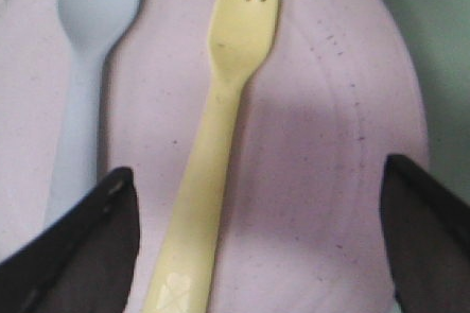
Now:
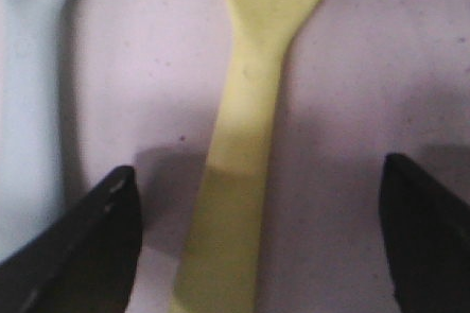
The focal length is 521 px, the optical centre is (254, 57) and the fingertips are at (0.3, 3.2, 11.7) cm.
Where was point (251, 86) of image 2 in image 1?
[221, 108]
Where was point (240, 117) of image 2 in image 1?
[212, 127]
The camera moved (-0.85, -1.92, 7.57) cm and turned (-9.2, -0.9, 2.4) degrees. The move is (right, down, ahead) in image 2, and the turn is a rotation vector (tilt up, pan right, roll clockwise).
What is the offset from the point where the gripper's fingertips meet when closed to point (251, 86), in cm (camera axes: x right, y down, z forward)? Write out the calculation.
In image 1: (221, 108)
Lens distortion: small
Without the rotation = (221, 108) rotated by (9.2, 0.9, -2.4) degrees = (230, 25)
Parallax in y = 25 − 86 = -61 px
Pixels from centre = 25 − 57 = -32 px
Depth = (focal length × move down − pixels from centre × move ahead) / parallax = (521 × (-1.92) − (-32) × 7.57) / (-61) = (-1000.32 − (-242.24)) / (-61) = -758.08 / (-61) = 12.4 cm
Right of the camera = (x − centre x) × depth / focal length = (251 − 254) × 12.4 / 521 = -0.1 cm
Down from the camera = (y − centre y) × depth / focal length = (86 − 57) × 12.4 / 521 = 0.7 cm
Offset = (right, down, depth) − fingertips = (-0.1, 0.7, 12.4) − (0.3, 3.2, 11.7) = (-0.4, -2.5, 0.7) cm
Is that point where the fingertips would close? no
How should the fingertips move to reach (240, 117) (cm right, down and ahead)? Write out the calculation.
In image 1: (212, 127)
Lens distortion: small
Without the rotation = (212, 127) rotated by (9.2, 0.9, -2.4) degrees = (222, 44)
Parallax in y = 44 − 117 = -73 px
Pixels from centre = 44 − 57 = -13 px
Depth = (focal length × move down − pixels from centre × move ahead) / parallax = (521 × (-1.92) − (-13) × 7.57) / (-73) = (-1000.32 − (-98.41)) / (-73) = -901.91 / (-73) = 12.4 cm
Right of the camera = (x − centre x) × depth / focal length = (240 − 254) × 12.4 / 521 = -0.3 cm
Down from the camera = (y − centre y) × depth / focal length = (117 − 57) × 12.4 / 521 = 1.4 cm
Offset = (right, down, depth) − fingertips = (-0.3, 1.4, 12.4) − (0.3, 3.2, 11.7) = (-0.6, -1.8, 0.7) cm
Is that point where the fingertips would close? maybe
